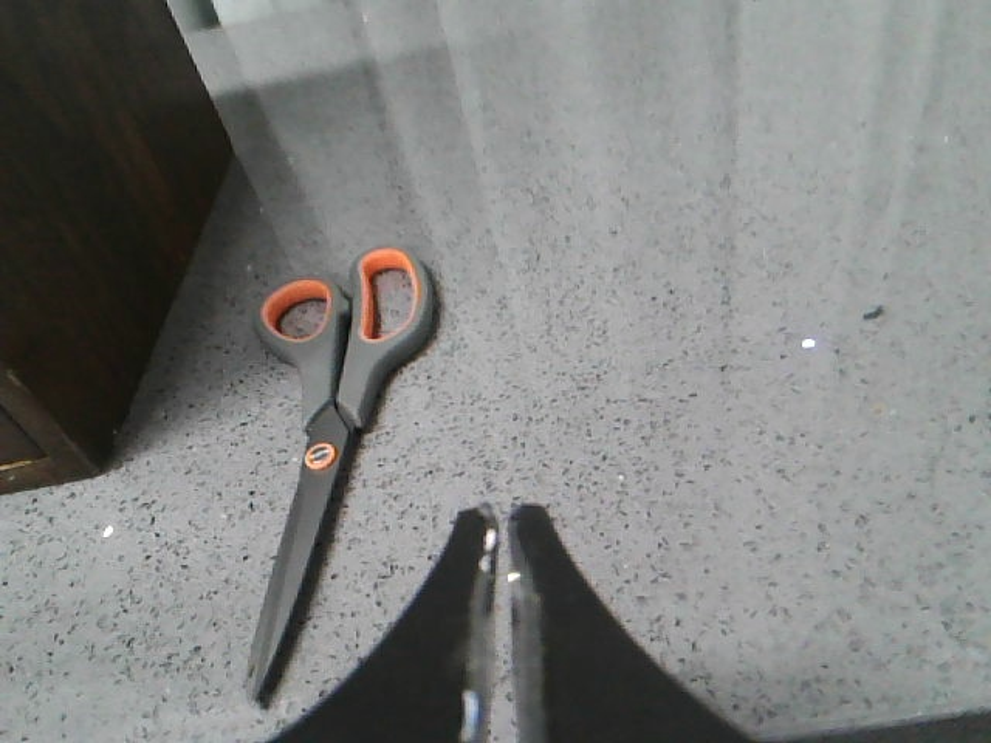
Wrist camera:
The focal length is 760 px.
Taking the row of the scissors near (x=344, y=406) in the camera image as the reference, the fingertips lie below it.
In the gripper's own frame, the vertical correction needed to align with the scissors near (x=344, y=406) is 4.4 centimeters down.
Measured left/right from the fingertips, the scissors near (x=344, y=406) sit 5.6 centimeters left.
